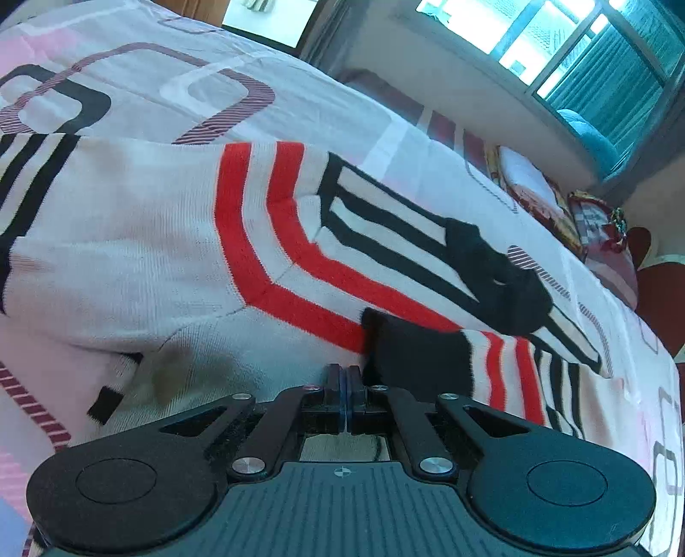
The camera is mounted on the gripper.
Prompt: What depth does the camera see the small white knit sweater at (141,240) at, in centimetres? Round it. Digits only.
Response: 15

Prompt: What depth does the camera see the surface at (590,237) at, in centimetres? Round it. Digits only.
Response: 120

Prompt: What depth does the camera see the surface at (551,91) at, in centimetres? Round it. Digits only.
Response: 208

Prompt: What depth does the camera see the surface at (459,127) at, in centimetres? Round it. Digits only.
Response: 156

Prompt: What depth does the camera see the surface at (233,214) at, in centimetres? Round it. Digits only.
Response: 18

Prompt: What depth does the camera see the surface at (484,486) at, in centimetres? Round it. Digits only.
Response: 5

